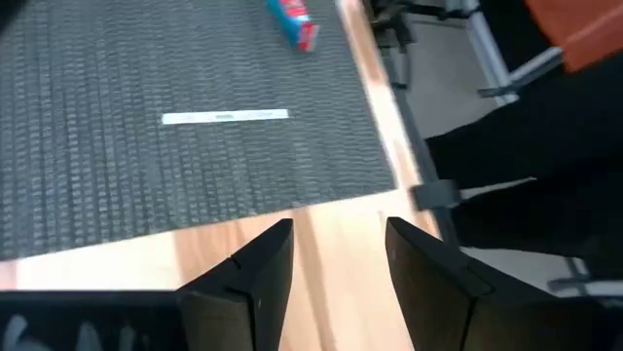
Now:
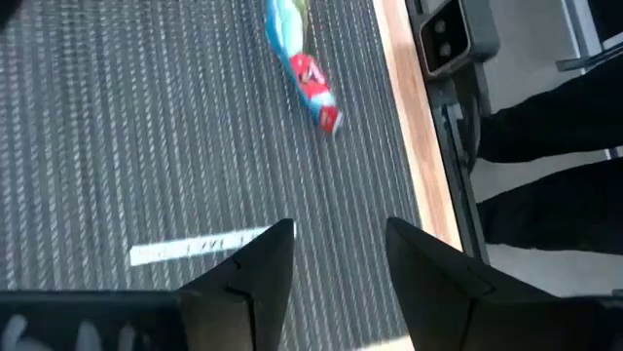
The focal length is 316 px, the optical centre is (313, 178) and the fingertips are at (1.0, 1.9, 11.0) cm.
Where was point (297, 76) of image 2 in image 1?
[281, 4]
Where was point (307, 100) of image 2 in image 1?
[290, 22]
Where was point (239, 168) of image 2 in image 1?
[244, 69]
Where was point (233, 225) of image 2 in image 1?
[240, 107]
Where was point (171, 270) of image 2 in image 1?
[196, 132]
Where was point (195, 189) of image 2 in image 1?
[211, 80]
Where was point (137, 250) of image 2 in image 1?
[169, 115]
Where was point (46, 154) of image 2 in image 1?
[99, 44]
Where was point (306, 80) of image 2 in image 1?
[288, 8]
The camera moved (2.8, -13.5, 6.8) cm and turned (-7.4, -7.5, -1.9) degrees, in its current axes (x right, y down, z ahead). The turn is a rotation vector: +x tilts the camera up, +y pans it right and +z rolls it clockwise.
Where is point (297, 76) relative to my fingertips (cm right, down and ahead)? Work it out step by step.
Match in image 1: (281, 4)
Lens distortion: small
With the camera's turn undone = (281, 4) rotated by (7.4, 7.5, 1.9) degrees = (329, -53)
Disparity in y = -53 − 76 = -129 px
Pixels from centre = -53 − 178 = -231 px
Depth = (focal length × move down − pixels from centre × move ahead) ÷ disparity = (316 × (-13.5) − (-231) × 6.8) ÷ (-129) = (-4266 − (-1570.8)) ÷ (-129) = -2695.2 ÷ (-129) = 20.9 cm
Right of the camera = (x − centre x) × depth ÷ focal length = (297 − 313) × 20.9 ÷ 316 = -1.1 cm
Down from the camera = (y − centre y) × depth ÷ focal length = (76 − 178) × 20.9 ÷ 316 = -6.7 cm
Offset = (right, down, depth) − fingertips = (-1.1, -6.7, 20.9) − (1.0, 1.9, 11.0) = (-2.1, -8.6, 9.9) cm
Between the fingers? no
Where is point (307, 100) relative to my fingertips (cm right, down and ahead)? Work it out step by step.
Match in image 1: (290, 22)
Lens distortion: small
With the camera's turn undone = (290, 22) rotated by (7.4, 7.5, 1.9) degrees = (338, -33)
Disparity in y = -33 − 100 = -133 px
Pixels from centre = -33 − 178 = -211 px
Depth = (focal length × move down − pixels from centre × move ahead) ÷ disparity = (316 × (-13.5) − (-211) × 6.8) ÷ (-133) = (-4266 − (-1434.8)) ÷ (-133) = -2831.2 ÷ (-133) = 21.3 cm
Right of the camera = (x − centre x) × depth ÷ focal length = (307 − 313) × 21.3 ÷ 316 = -0.4 cm
Down from the camera = (y − centre y) × depth ÷ focal length = (100 − 178) × 21.3 ÷ 316 = -5.3 cm
Offset = (right, down, depth) − fingertips = (-0.4, -5.3, 21.3) − (1.0, 1.9, 11.0) = (-1.4, -7.2, 10.3) cm
Between the fingers? no
